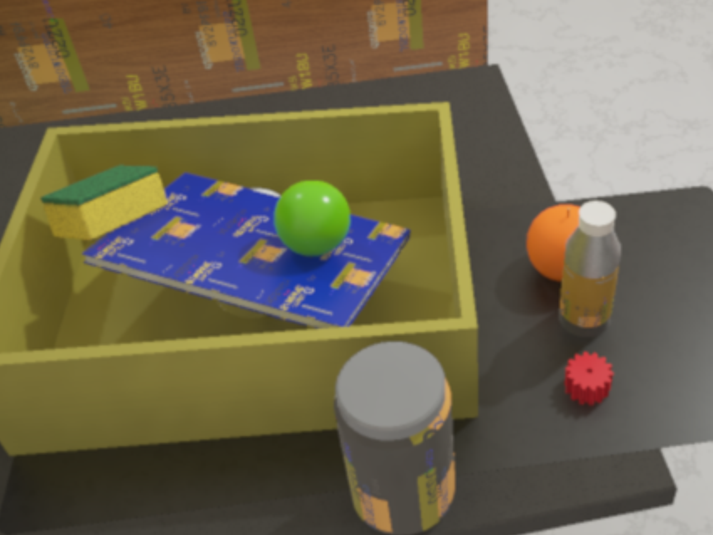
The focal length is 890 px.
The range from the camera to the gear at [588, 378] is 75.6 centimetres.
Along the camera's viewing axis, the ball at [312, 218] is 76.4 centimetres out.
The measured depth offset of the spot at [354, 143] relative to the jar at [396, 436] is 31.5 centimetres.
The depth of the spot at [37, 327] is 84.4 centimetres.
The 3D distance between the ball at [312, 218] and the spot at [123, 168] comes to 21.8 centimetres.
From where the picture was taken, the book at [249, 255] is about 80.4 centimetres away.
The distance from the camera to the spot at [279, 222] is 77.9 centimetres.
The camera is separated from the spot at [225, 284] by 76.7 centimetres.
